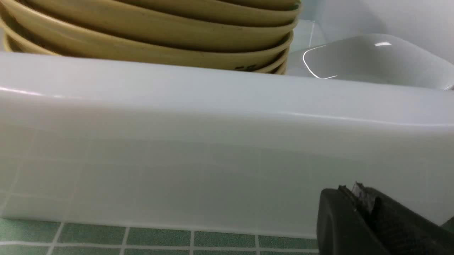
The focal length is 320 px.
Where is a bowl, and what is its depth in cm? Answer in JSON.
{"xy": [122, 20], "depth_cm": 14.7}
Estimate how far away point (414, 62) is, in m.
0.259
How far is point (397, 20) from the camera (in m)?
0.327
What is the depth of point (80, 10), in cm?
14.7
